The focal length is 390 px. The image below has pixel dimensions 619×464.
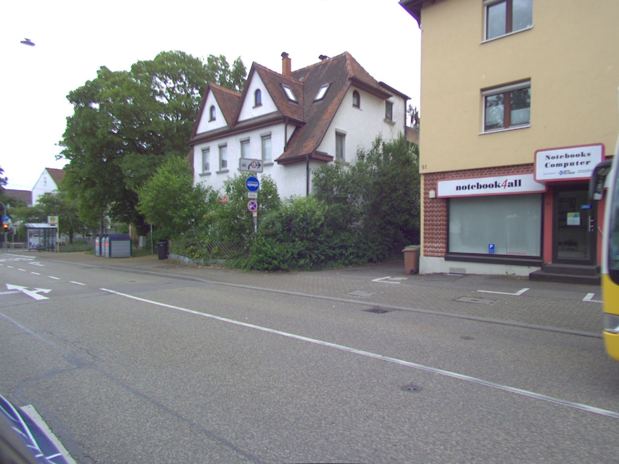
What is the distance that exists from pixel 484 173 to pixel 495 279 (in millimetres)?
3240

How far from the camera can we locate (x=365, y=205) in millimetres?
16979

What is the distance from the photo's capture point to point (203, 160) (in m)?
23.3

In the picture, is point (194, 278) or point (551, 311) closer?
point (551, 311)

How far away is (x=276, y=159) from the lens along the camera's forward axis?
18729mm

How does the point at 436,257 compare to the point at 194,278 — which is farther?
the point at 194,278

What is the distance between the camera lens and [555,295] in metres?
8.80

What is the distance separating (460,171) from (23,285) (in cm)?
1542

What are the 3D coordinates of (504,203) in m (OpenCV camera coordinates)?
(6.06, -0.86, 11.71)

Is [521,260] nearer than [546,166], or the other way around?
[546,166]

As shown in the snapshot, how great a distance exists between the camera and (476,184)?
11962 mm

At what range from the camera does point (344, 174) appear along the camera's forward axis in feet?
53.0

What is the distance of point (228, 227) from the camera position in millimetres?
15834

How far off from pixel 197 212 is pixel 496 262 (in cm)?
1441

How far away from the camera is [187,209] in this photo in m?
19.4

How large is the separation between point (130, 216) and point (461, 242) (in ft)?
97.3

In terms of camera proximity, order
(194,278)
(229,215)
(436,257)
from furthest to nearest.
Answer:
(229,215) > (194,278) > (436,257)

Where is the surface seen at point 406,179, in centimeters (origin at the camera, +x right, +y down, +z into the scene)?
(470, -247, 1847)

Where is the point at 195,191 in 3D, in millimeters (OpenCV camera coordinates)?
(-6872, -2357, 23704)

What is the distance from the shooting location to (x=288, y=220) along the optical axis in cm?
1510

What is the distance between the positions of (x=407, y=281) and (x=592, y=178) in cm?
587

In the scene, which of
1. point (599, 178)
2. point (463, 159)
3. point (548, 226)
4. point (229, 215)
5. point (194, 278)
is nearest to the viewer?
point (599, 178)

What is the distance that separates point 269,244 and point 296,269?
142 cm
